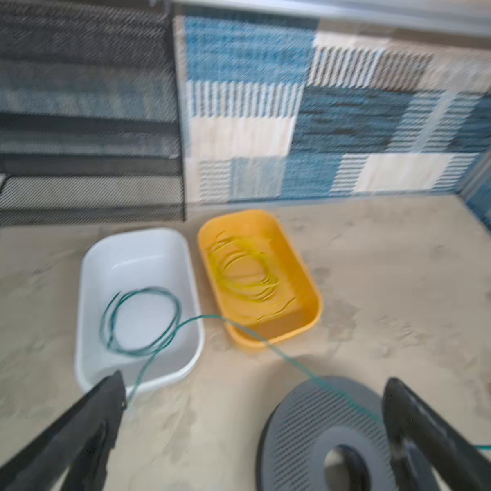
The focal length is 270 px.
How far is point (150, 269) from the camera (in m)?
0.514
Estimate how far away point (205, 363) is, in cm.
43.1
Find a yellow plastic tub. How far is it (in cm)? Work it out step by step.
Position in the image: (266, 293)
Edges: (232, 213), (285, 339)
Size in pixels = sqrt((285 - 232)^2 + (339 - 213)^2) = 137 px
Physical size: about 24.1 cm
Depth = focal length * physical size / size in pixels = 270 * 24.1 / 137 = 47.5 cm
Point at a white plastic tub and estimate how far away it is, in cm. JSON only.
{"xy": [138, 260], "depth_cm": 51.7}
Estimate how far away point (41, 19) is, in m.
0.372
